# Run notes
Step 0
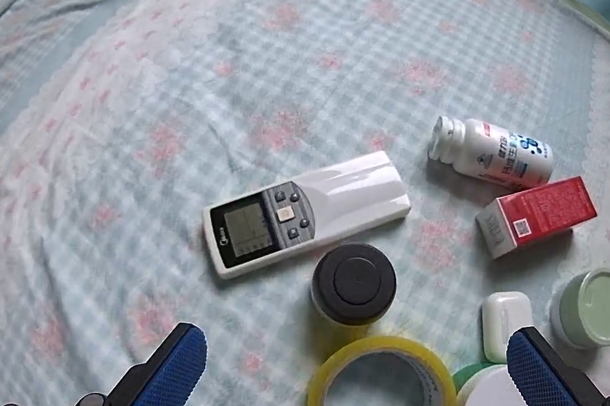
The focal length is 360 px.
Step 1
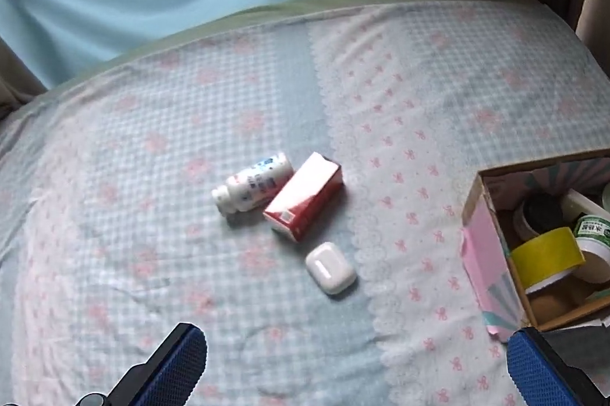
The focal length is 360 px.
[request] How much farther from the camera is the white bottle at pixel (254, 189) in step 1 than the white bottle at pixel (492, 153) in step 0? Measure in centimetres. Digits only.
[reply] 15.2
